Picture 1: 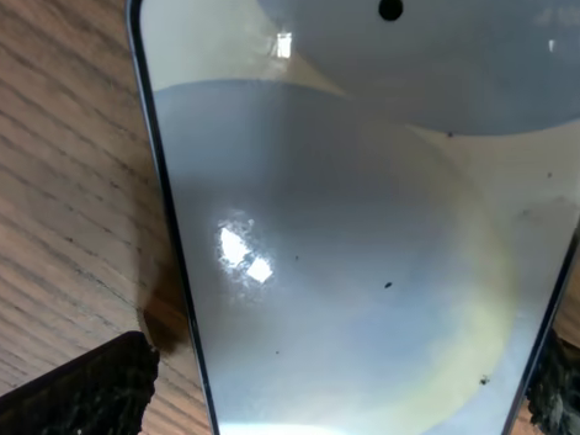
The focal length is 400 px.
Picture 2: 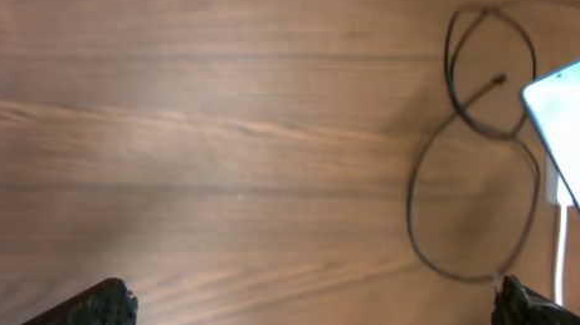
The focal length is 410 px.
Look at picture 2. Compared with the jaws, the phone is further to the right in the image.
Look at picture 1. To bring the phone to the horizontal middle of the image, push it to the left.
